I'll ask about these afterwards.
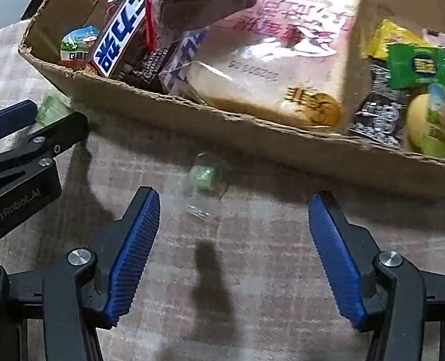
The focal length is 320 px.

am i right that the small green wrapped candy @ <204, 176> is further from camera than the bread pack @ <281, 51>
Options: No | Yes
Yes
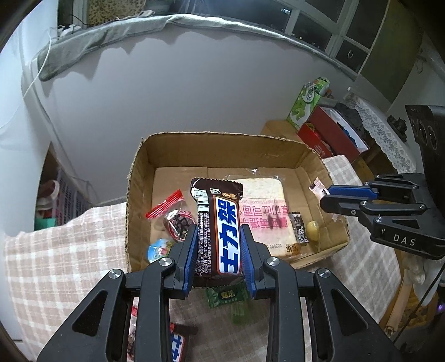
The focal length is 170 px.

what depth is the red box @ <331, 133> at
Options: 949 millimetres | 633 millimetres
633 millimetres
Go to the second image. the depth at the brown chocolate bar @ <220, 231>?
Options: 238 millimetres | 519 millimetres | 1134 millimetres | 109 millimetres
109 millimetres
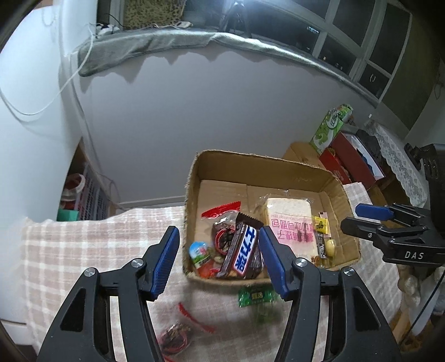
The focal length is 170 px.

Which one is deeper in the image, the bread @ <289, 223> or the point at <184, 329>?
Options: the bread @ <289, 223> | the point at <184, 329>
the bread @ <289, 223>
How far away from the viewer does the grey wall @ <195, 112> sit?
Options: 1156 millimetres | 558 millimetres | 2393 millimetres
558 millimetres
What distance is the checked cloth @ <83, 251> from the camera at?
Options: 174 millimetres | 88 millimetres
174 millimetres
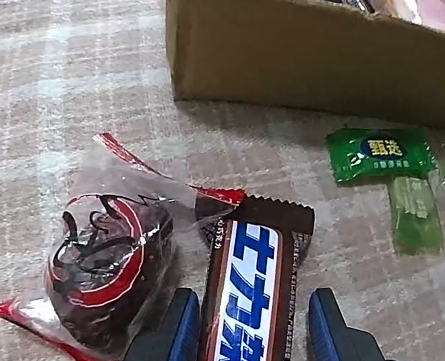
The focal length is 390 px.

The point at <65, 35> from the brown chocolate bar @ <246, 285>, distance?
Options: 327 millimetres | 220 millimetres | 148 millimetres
148 millimetres
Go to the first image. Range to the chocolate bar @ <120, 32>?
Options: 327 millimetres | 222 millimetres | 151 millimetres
151 millimetres
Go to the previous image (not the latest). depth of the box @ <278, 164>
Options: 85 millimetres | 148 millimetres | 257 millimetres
257 millimetres
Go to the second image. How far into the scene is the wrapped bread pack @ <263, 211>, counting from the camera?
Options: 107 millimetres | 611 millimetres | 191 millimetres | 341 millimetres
191 millimetres
